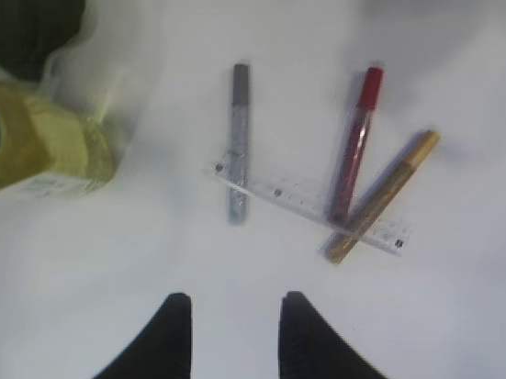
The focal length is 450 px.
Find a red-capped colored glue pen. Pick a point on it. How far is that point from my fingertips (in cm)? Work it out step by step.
Where the fingertips would meet: at (236, 338), depth: about 12.0 cm
Red-capped colored glue pen: at (371, 87), depth: about 35.3 cm
Forward = object depth - fingertip depth = 35.3 - 12.0 = 23.3 cm
Right of the fingertips: about 11.0 cm
Down from the fingertips: about -12.7 cm
Total distance = sqrt(forward^2 + right^2 + down^2) = sqrt(23.3^2 + 11.0^2 + (-12.7)^2) = 28.7 cm
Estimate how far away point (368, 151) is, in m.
0.361
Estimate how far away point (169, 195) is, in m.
0.373
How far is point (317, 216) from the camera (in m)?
0.363
